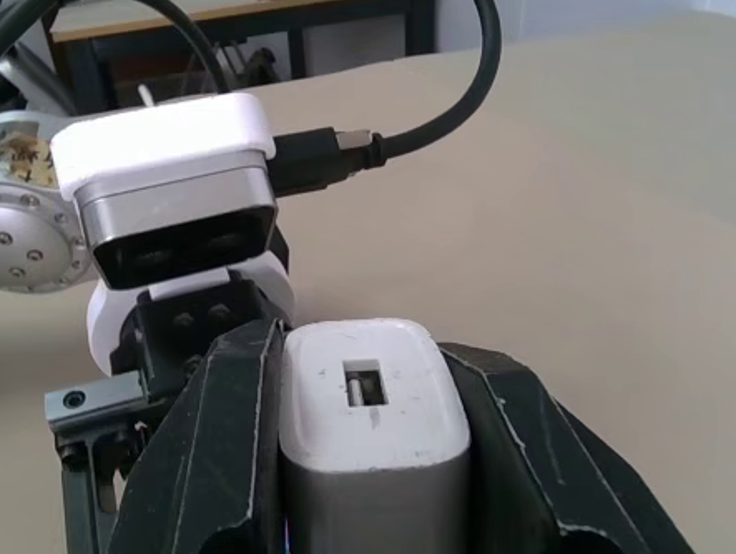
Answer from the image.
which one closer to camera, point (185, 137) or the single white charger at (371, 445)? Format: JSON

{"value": "single white charger at (371, 445)"}

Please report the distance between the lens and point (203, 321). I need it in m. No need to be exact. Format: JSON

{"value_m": 0.18}

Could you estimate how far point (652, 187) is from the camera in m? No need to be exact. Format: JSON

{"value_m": 0.42}

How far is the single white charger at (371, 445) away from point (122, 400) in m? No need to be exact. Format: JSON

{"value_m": 0.11}

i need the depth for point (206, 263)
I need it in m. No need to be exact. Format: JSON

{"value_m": 0.17}

